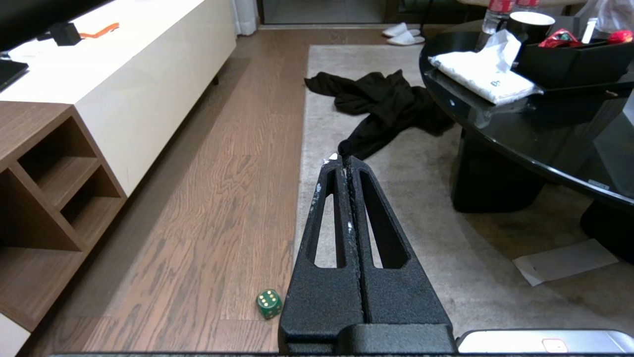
The rug at column 421, row 198: less than 200 cm from camera?
Answer: Yep.
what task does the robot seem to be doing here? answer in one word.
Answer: tidying
How much distance lies between the rug at column 421, row 198 and the wood floor at column 222, row 198, point to point (cm)?
Answer: 63.1
How far away from the viewer does the wood floor at column 222, row 198 sit (cm)?
Answer: 103.8
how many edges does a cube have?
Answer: a cube has 12 edges.
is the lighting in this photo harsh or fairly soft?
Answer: fairly soft indoor light
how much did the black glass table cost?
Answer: i can't tell the table's price from a photo.
